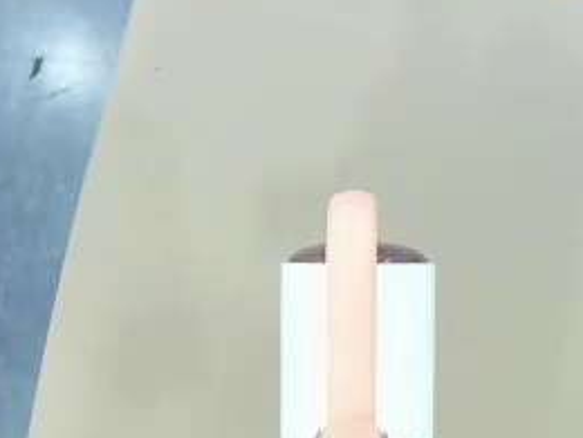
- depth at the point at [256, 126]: 0.397 m
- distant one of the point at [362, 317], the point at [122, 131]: The point at [122, 131]
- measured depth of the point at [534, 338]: 0.359 m
